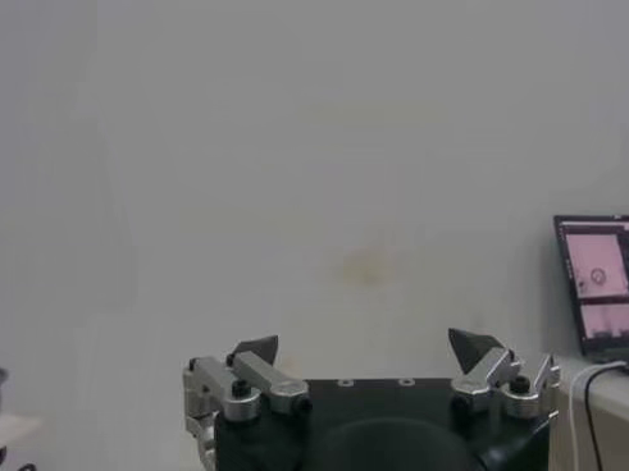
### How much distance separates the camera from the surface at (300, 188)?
Roughly 73 centimetres from the viewpoint.

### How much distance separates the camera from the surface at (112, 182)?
Roughly 71 centimetres from the viewpoint.

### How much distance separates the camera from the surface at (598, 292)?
Roughly 70 centimetres from the viewpoint.

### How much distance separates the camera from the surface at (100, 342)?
Roughly 71 centimetres from the viewpoint.

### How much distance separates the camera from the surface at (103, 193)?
Roughly 71 centimetres from the viewpoint.

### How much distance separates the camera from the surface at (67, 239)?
Roughly 72 centimetres from the viewpoint.

